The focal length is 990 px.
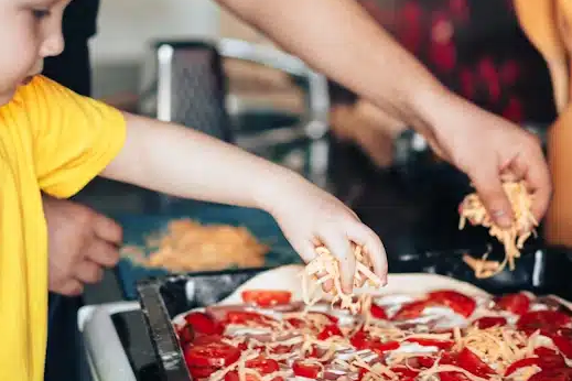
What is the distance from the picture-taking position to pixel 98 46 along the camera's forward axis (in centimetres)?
414

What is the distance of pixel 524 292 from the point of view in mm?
1339

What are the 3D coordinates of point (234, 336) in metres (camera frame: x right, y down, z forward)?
(-0.06, 0.18, 1.20)

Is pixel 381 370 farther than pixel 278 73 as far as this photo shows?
No

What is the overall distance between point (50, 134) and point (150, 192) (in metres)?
0.91

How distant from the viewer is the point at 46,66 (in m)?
1.49

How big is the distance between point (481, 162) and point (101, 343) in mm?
539

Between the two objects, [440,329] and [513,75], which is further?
[513,75]

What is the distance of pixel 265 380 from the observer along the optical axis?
1064 millimetres

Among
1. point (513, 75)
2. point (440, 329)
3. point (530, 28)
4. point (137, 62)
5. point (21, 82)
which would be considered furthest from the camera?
point (137, 62)

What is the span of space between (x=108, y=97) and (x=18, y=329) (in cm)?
210

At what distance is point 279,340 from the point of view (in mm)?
1183

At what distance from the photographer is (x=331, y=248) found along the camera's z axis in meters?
1.02

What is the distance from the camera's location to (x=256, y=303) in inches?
51.4

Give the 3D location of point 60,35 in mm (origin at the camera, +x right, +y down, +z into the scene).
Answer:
(-231, -158, 1009)

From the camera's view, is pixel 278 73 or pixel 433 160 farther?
pixel 278 73

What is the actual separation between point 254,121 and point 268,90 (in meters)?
0.29

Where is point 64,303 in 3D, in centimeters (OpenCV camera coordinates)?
(-36, 18, 159)

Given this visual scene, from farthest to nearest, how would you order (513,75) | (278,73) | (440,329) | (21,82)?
1. (278,73)
2. (513,75)
3. (440,329)
4. (21,82)

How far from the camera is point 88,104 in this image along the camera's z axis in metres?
1.21

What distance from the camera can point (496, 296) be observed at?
135cm

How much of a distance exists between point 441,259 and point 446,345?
215 mm

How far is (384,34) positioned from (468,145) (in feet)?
0.66
